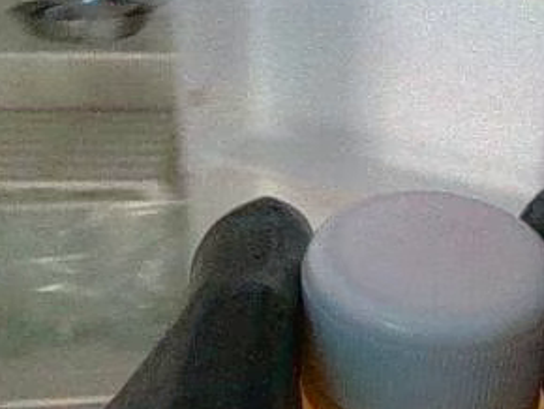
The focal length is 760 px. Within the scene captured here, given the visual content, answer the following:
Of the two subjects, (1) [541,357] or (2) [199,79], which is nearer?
(1) [541,357]

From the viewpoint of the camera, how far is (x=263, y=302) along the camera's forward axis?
7.5cm

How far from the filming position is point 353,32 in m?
0.613

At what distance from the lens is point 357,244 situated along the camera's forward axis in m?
0.084

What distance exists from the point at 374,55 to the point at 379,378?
56.0cm

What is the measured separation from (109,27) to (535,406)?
867mm

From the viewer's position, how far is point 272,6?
0.644 m

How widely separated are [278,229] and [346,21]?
548mm

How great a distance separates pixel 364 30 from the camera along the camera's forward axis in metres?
0.607

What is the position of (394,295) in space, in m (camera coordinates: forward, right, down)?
(0.075, 0.012, 0.009)

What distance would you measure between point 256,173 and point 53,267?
0.437 m

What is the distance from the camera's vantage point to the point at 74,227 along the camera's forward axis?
0.965m

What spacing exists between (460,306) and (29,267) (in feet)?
3.210

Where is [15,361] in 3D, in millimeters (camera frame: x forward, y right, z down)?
(1027, -329, 204)

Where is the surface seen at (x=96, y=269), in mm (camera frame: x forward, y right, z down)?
(991, -219, 82)

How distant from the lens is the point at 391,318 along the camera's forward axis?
0.073m

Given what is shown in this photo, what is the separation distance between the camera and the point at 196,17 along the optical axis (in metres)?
0.627

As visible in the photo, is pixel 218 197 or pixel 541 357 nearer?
pixel 541 357

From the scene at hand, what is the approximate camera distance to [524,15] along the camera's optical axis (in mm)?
526

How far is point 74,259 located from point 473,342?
3.130 feet

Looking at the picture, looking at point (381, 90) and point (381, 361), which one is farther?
point (381, 90)
